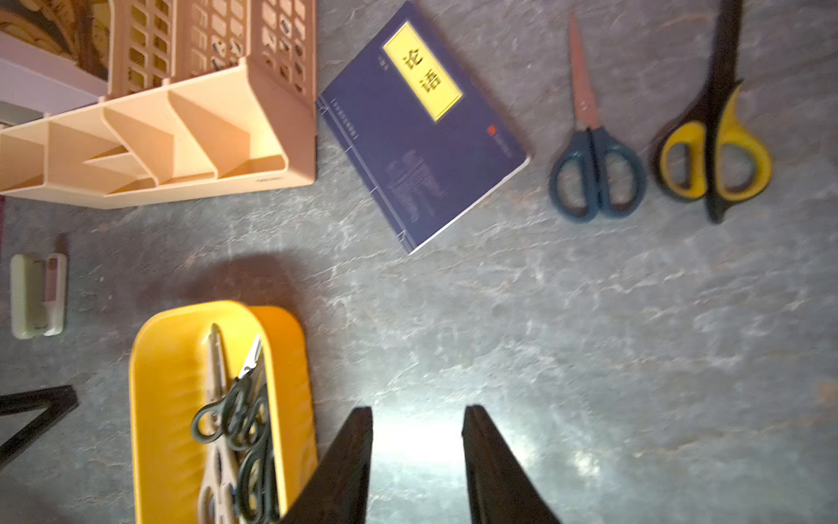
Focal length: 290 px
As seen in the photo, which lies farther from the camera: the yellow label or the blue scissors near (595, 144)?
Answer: The yellow label.
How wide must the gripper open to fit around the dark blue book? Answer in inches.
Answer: About 5.1in.
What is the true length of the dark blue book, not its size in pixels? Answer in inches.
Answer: About 7.3in.
